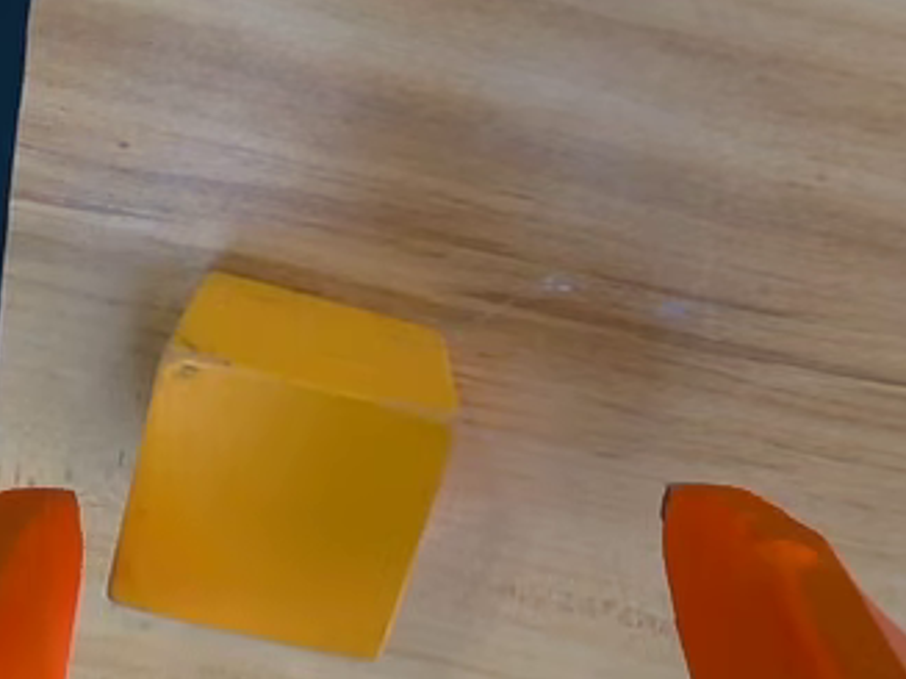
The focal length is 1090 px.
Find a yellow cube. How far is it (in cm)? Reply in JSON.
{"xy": [295, 447], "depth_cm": 13.8}
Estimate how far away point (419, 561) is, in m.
0.19
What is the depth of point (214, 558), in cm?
14.5
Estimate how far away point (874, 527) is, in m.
0.19
